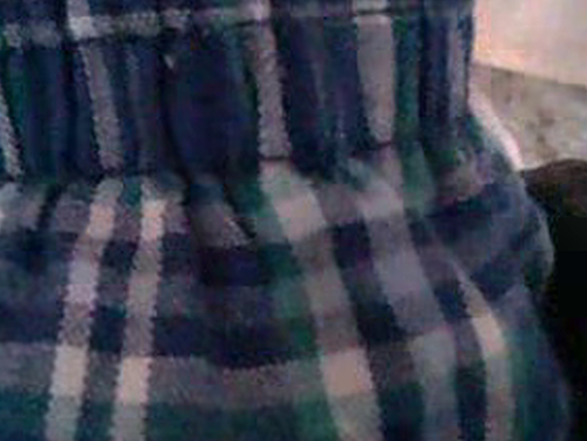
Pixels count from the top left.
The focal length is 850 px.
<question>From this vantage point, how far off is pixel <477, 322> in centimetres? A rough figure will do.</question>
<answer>6 centimeters</answer>
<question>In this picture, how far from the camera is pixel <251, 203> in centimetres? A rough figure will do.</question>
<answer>6 centimeters</answer>
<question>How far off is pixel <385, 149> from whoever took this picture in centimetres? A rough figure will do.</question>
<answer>7 centimeters</answer>
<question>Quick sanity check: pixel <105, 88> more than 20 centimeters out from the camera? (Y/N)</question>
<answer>N</answer>
